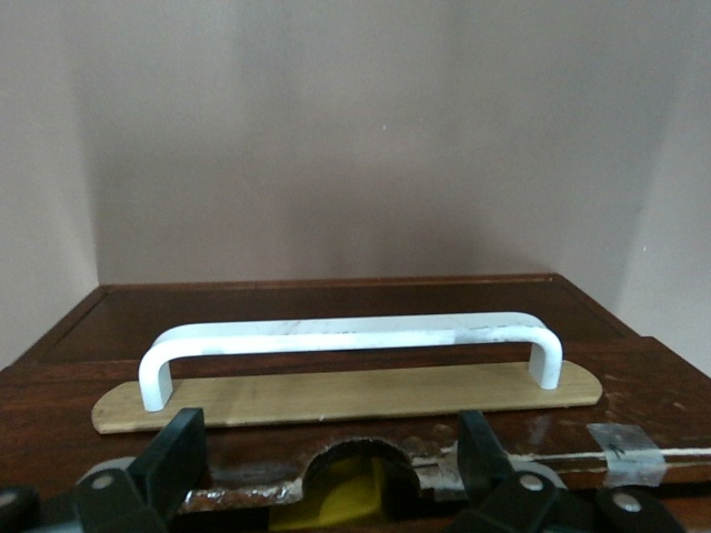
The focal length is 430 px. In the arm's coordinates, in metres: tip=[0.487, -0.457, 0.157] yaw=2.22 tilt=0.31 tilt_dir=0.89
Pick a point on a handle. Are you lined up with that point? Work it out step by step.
Handle: at (464, 328)
Where the gripper would land: (332, 433)
Gap right in the picture ≈ 0.054 m
Gap up in the picture ≈ 0.034 m
Picture right, in the arm's axes = (cos(yaw), sin(yaw)) = (cos(2.22), sin(2.22)) = (-0.605, 0.797)
Picture up, in the arm's axes = (-sin(yaw), cos(yaw)) = (-0.797, -0.605)
Move = gap right * picture right + gap up * picture up = 0.054 * (-0.605, 0.797) + 0.034 * (-0.797, -0.605) = (-0.060, 0.022) m
New position = tip + move = (0.487, -0.457) + (-0.060, 0.022) = (0.427, -0.435) m
Length of the move = sqrt((-0.060)^2 + 0.022^2) = 0.064 m
Lined up (within 0.02 m)? 0.064 >= 0.02, so no
